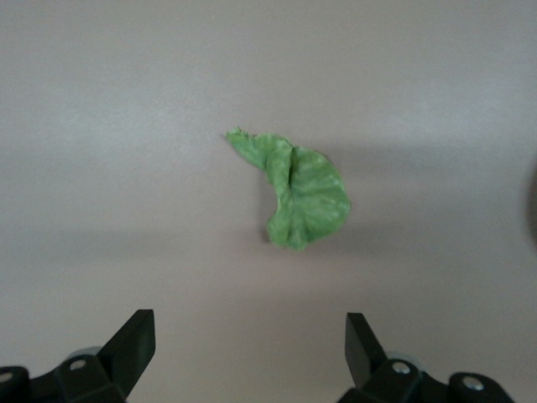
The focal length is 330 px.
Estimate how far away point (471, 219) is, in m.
0.362
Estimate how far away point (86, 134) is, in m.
0.331
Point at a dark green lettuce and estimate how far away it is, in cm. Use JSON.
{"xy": [314, 203], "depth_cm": 34.4}
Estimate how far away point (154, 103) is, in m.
0.328
